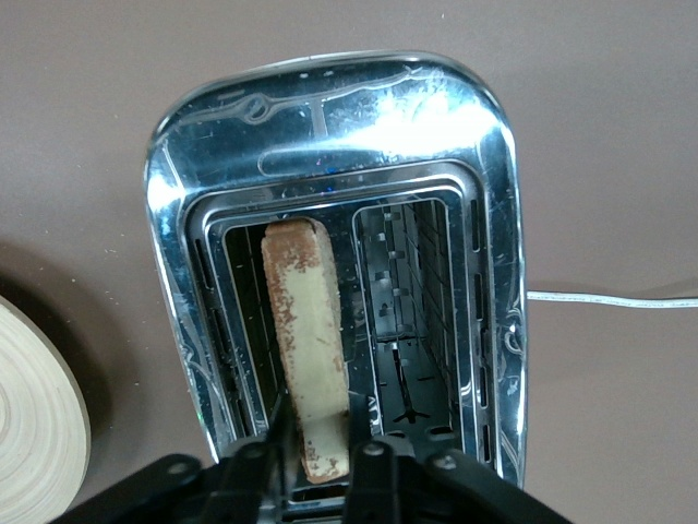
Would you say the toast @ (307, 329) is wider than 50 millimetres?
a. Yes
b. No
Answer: b
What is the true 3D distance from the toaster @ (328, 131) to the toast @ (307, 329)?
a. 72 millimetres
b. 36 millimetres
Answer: a
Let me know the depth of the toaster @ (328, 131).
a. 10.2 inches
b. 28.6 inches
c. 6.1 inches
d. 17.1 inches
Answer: c
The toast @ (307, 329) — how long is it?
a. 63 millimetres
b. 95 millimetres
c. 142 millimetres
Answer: b
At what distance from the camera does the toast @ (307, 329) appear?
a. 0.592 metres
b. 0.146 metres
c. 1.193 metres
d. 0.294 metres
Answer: b
